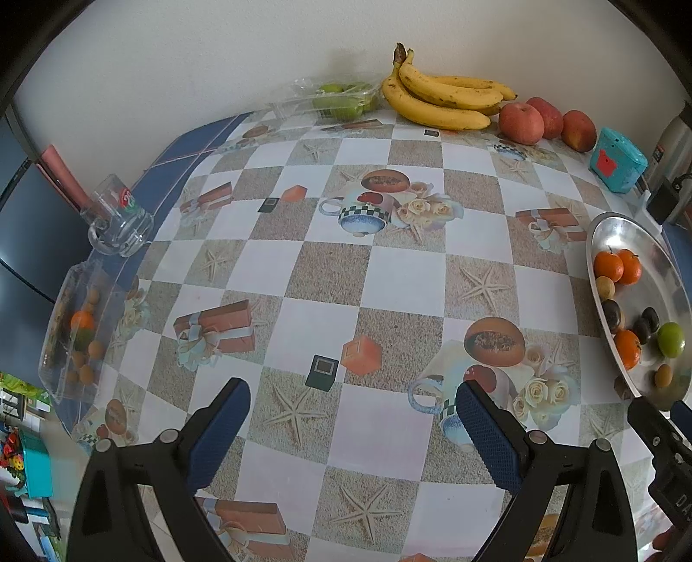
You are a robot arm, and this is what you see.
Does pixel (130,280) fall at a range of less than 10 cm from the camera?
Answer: No.
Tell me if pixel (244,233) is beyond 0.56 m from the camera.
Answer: No.
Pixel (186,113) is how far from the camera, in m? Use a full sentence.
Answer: The distance between the lens and pixel (186,113) is 0.456 m.
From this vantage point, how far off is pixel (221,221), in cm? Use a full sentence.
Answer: From the lens, pixel (221,221) is about 28.7 cm away.
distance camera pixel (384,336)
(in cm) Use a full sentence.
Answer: Seen from the camera, pixel (384,336) lies at a depth of 19.9 cm.
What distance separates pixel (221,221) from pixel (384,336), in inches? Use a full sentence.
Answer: In the real scene, pixel (221,221) and pixel (384,336) are separated by 9.4 in, point to point.
